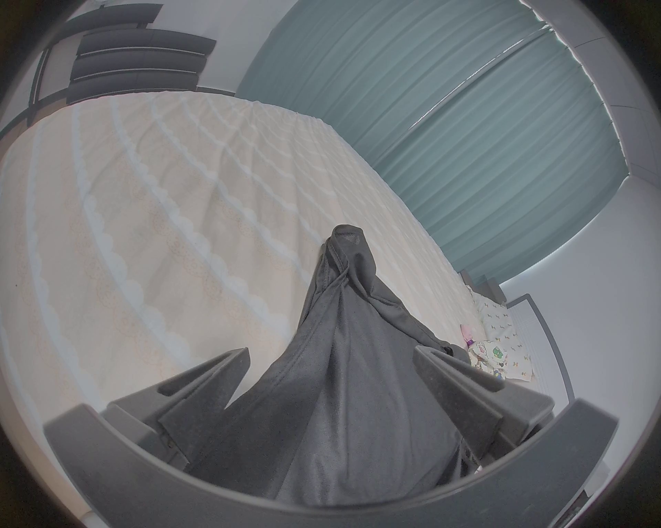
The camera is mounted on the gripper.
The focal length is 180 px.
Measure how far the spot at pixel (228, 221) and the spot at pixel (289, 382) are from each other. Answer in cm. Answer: 18.2 cm.
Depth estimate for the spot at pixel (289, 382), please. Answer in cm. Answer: 13.8 cm.
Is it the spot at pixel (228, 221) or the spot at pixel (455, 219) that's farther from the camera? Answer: The spot at pixel (455, 219).
